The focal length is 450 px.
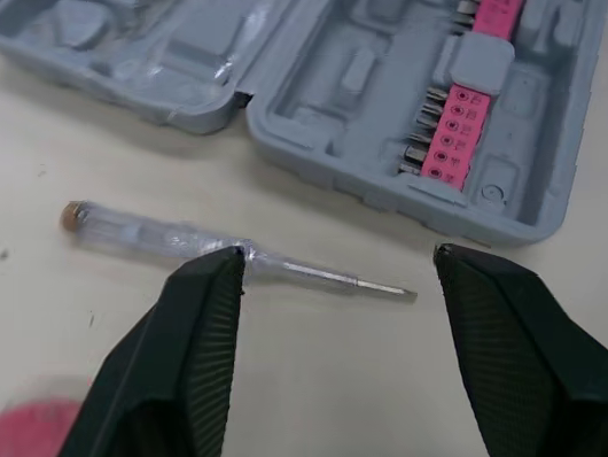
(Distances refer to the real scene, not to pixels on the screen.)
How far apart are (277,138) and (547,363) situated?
5.06 inches

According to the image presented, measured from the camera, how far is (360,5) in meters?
0.206

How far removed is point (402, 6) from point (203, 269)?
0.587ft

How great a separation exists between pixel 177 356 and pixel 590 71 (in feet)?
0.655

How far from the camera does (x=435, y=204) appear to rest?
158mm

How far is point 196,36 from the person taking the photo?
0.204 meters

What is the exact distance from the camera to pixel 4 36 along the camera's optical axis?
0.629 ft

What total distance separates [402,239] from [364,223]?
0.050 feet

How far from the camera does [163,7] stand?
0.685 feet

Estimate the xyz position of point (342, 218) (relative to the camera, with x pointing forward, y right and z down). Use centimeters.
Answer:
(17.2, 1.4, -0.4)

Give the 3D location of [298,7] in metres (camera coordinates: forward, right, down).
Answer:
(0.204, -0.003, -0.102)

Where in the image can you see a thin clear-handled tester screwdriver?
[158, 237]

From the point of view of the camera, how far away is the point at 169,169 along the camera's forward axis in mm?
181

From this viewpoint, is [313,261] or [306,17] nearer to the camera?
[313,261]

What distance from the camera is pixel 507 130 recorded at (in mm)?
179

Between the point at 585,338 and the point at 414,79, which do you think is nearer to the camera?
the point at 585,338

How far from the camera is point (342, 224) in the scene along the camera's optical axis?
0.171m

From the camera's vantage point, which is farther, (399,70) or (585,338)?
(399,70)
